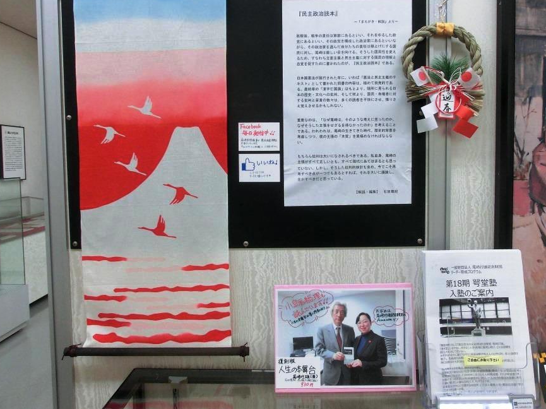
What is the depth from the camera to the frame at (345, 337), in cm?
97.0
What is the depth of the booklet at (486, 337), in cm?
92.4
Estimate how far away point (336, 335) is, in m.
0.965
